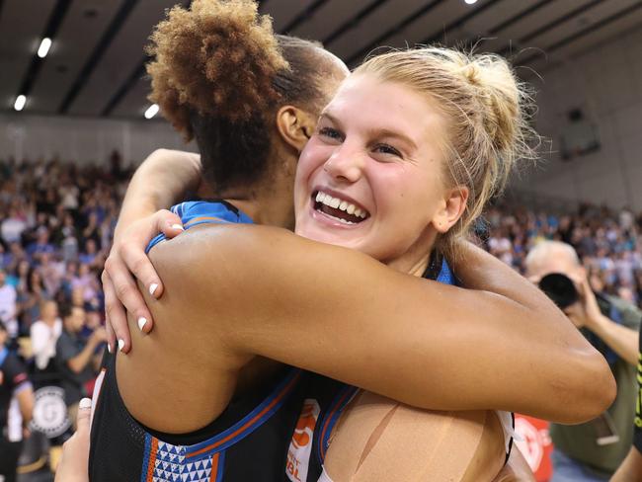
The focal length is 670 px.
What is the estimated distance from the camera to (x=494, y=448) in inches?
44.1

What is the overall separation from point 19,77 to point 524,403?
14.6m

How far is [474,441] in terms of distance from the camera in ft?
3.49

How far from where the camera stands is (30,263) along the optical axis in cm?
933

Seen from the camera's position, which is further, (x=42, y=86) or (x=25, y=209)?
(x=42, y=86)

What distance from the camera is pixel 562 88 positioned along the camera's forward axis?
16.1 metres

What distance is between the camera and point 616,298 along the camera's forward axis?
3.65 metres

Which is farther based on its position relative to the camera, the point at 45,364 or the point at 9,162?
the point at 9,162

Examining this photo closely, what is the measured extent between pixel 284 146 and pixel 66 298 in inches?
245

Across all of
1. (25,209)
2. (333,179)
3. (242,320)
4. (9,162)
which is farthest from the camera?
(9,162)

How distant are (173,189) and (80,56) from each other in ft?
40.2

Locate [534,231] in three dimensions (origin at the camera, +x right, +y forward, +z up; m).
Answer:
(4.94, 15.44, 0.22)

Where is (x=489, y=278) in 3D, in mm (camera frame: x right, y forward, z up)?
(334, 1325, -73)

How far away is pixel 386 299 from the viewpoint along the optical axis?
1013mm

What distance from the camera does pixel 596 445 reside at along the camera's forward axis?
3.17 meters

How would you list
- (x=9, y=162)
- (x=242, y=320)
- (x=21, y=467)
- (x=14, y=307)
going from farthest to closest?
(x=9, y=162) → (x=14, y=307) → (x=21, y=467) → (x=242, y=320)

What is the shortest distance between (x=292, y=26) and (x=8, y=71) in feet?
19.8

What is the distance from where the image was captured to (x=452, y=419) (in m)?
1.06

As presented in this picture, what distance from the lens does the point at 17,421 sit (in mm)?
4723

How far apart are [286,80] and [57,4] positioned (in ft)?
34.7

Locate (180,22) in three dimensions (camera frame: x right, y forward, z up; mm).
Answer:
(-302, 1435, 470)

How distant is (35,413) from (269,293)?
4.95m

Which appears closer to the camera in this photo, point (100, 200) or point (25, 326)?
point (25, 326)
